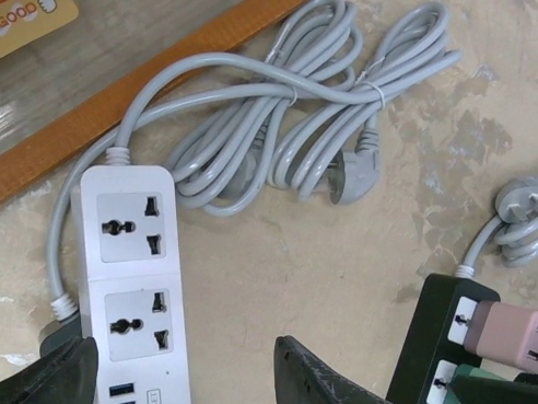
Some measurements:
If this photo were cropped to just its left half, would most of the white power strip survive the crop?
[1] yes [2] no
1
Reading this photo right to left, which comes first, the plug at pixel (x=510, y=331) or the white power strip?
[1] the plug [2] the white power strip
1
